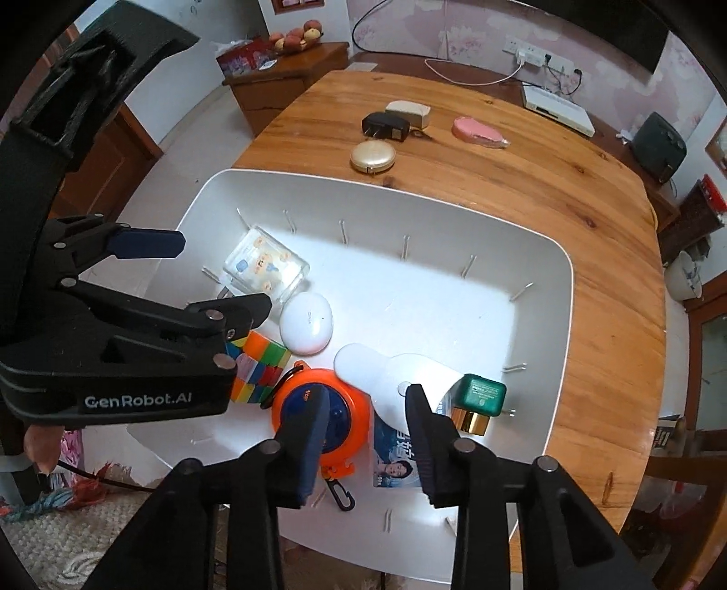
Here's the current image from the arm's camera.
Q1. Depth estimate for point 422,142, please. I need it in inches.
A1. Around 11.8 inches.

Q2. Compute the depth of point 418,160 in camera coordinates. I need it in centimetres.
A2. Estimated at 28.9 centimetres.

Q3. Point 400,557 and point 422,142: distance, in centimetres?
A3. About 41.3 centimetres.

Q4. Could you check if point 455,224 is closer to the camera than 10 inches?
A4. Yes

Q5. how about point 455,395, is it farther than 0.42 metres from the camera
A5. No

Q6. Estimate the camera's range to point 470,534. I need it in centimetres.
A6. Looks like 4.4 centimetres.

